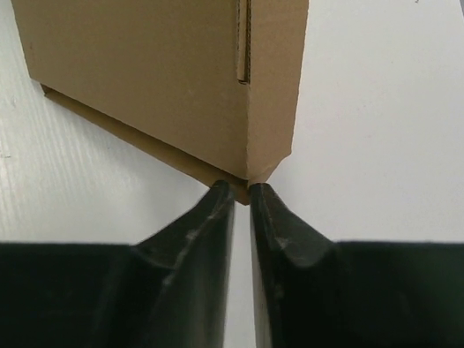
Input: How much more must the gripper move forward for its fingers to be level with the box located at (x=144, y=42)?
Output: around 48 mm
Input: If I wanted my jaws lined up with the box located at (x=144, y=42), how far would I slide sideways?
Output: 42 mm left
